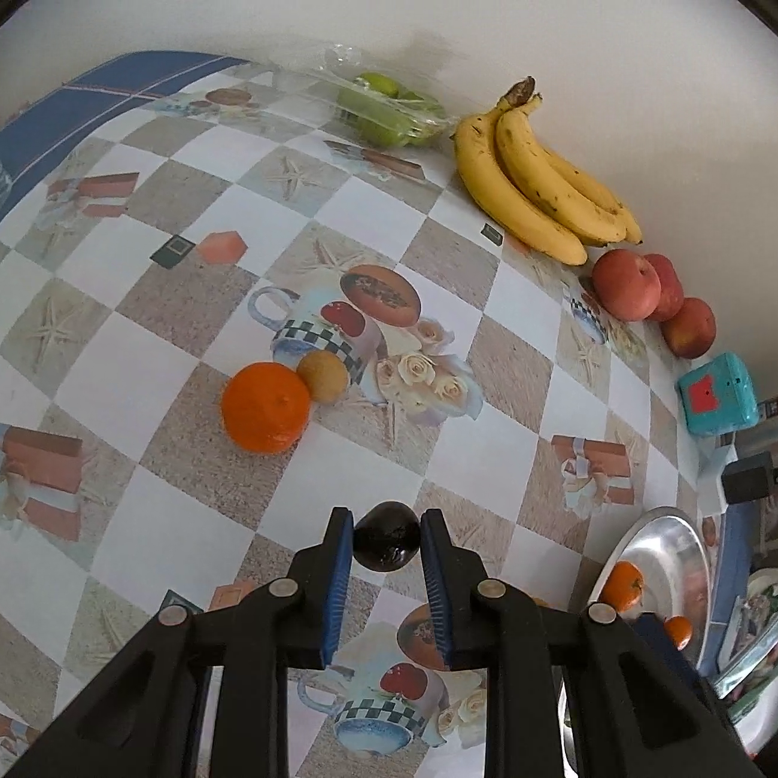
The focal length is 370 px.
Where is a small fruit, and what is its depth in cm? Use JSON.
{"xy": [264, 403], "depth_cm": 14.5}
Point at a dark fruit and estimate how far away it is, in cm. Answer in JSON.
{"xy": [387, 533], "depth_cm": 11.9}
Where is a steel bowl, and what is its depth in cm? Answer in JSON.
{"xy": [663, 544], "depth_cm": 23.5}
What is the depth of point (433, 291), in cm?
23.1
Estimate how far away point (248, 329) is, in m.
0.184
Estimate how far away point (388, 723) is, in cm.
14.4
